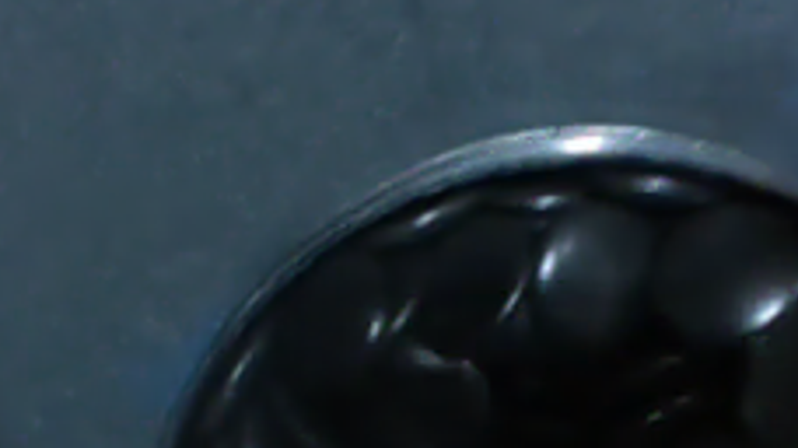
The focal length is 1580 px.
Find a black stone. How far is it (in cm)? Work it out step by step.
Location: (736, 250)
Edges: (701, 213), (758, 329)
Apparent size = sqrt((758 - 701)**2 + (329 - 213)**2) = 129 px
Physical size ~ 1.8 cm
Depth = focal length * physical size / apparent size = 1580 * 1.8 / 129 = 22.0 cm
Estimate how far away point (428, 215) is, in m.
0.219
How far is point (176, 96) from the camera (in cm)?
26.3
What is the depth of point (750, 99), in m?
0.257
